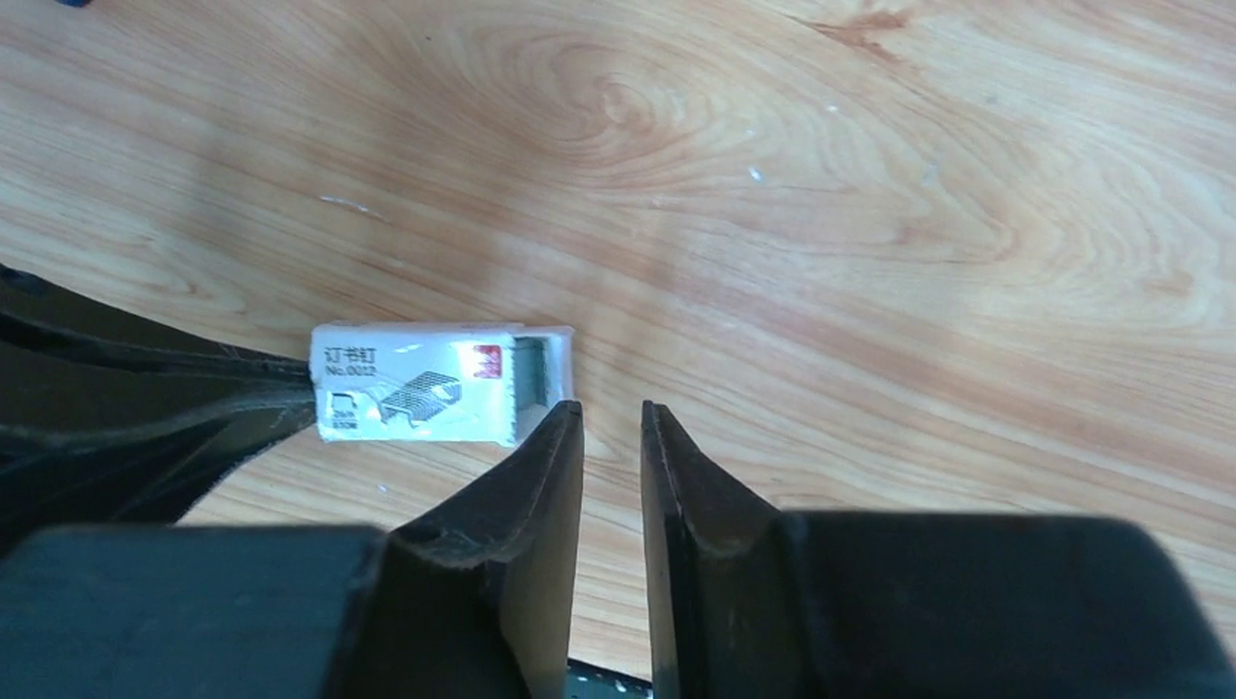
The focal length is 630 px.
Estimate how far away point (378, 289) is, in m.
0.176
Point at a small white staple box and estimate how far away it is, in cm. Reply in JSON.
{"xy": [430, 382], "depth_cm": 16.0}
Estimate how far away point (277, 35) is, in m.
0.161
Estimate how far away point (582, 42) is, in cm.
15.9
